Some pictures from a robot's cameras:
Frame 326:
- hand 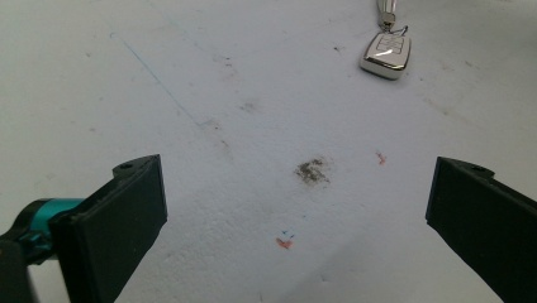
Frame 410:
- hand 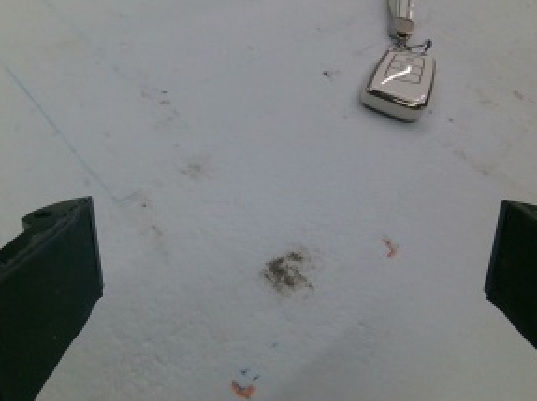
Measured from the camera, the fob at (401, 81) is 26.6 cm away.
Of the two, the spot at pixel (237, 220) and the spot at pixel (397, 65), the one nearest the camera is the spot at pixel (237, 220).
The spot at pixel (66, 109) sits 22.6 cm from the camera.
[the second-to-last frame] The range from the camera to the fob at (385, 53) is 26.1 cm.
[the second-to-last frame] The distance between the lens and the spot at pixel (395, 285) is 15.2 cm.
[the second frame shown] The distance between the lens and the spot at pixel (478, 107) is 29.2 cm.
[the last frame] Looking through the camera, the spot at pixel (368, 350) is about 17.3 cm away.
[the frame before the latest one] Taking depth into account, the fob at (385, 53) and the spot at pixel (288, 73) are 9.7 cm apart.
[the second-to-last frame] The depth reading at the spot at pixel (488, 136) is 23.2 cm.
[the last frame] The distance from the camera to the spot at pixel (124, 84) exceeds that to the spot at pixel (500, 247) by 14.9 cm.
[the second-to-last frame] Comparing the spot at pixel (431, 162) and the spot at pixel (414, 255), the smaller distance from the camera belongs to the spot at pixel (414, 255).
